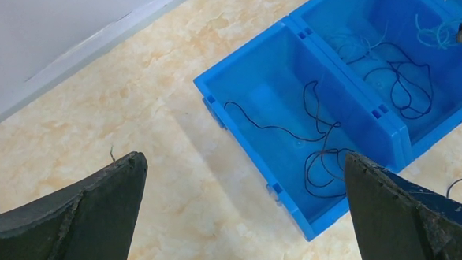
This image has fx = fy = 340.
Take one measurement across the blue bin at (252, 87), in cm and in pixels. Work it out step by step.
Actual size ~ 14.9 cm
Edge pixels: (252, 160), (351, 83)
Size in pixels = sqrt((351 - 252)**2 + (160 - 83)**2) = 125 px
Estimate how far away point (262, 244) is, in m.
0.462
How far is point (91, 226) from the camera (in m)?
0.096
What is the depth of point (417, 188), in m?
0.100
